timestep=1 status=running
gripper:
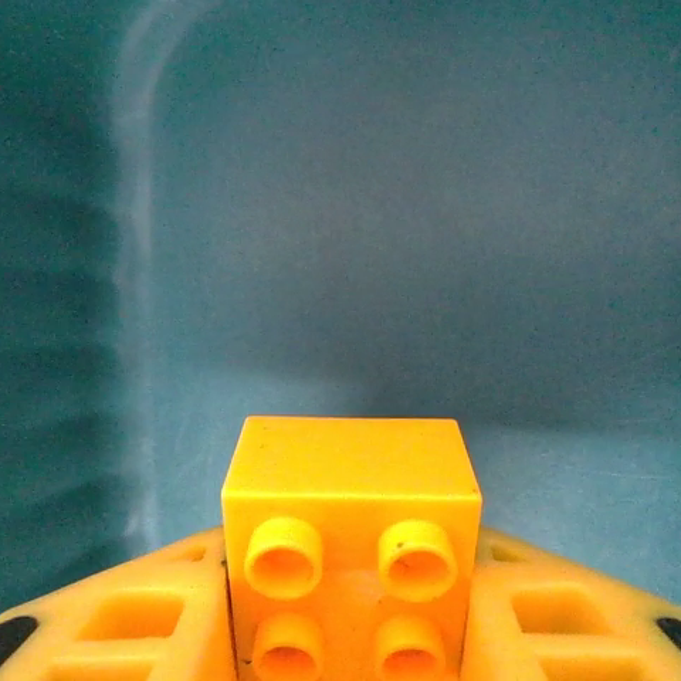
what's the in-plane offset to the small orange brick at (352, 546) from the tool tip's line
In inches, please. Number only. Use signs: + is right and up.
(0.0, 0.8)
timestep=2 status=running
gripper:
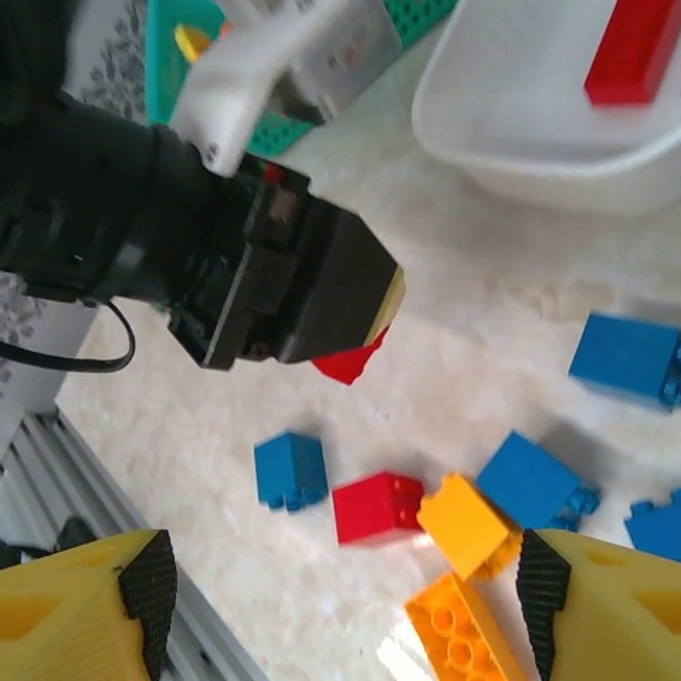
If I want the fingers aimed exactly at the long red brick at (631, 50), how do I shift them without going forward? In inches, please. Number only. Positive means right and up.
(5.9, 3.4)
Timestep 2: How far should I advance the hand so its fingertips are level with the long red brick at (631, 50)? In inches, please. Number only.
10.2
